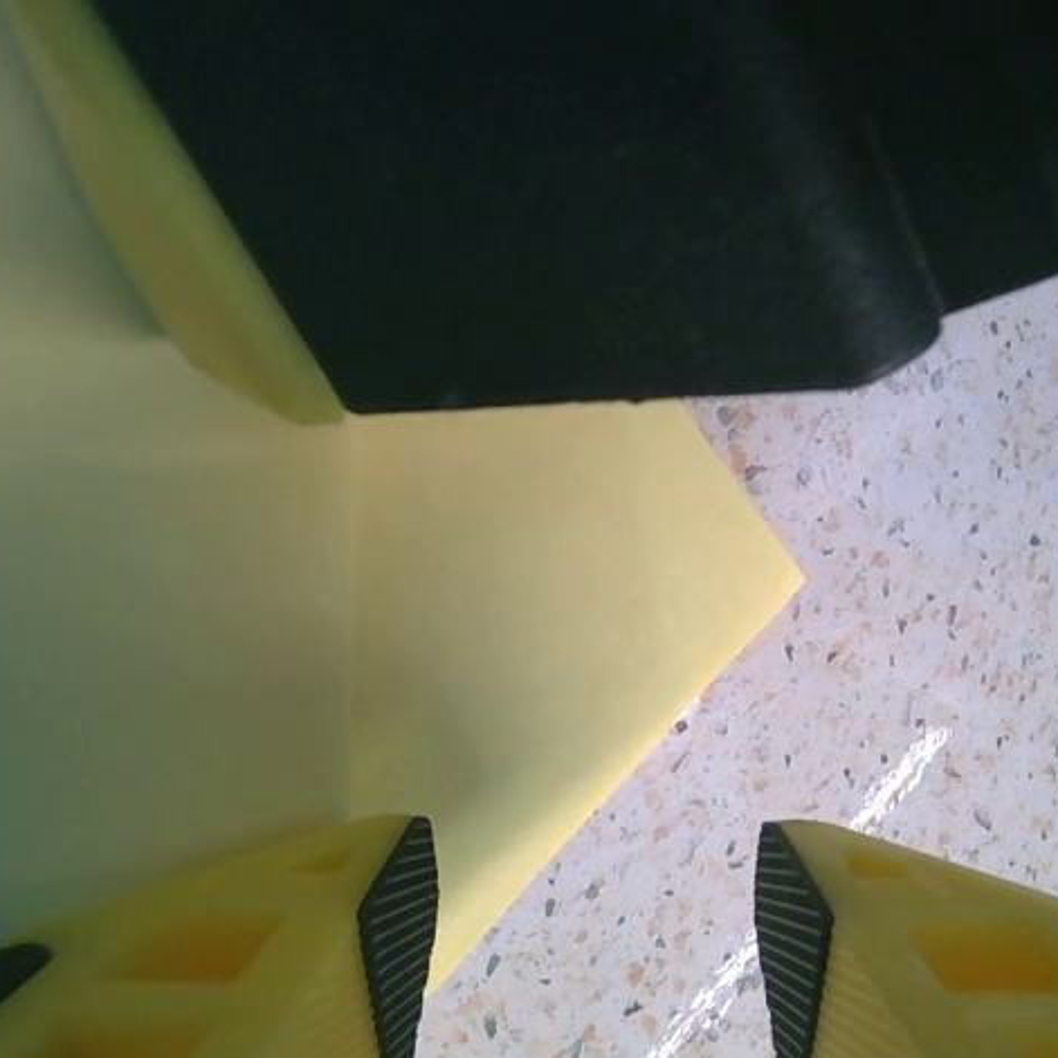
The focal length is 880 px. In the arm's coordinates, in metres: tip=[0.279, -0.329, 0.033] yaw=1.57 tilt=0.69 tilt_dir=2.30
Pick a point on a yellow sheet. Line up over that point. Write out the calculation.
Yellow sheet: pixel (126, 571)
Where the gripper would land: (508, 800)
Offset right in the image ≈ -0.043 m
Offset up in the image ≈ 0.031 m
Image right, in the arm's axes = (cos(yaw), sin(yaw)) = (cos(1.57), sin(1.57)) = (0.001, 1.000)
Image up, in the arm's axes = (-sin(yaw), cos(yaw)) = (-1.000, 0.001)
Move = offset right * image right + offset up * image up = -0.043 * (0.001, 1.000) + 0.031 * (-1.000, 0.001) = (-0.031, -0.043) m
Goal = tip + move = (0.279, -0.329) + (-0.031, -0.043) = (0.248, -0.372) m
Distance to move = sqrt((-0.031)^2 + (-0.043)^2) = 0.053 m
Lined up already (within 0.02 m)? 0.053 >= 0.02, so no
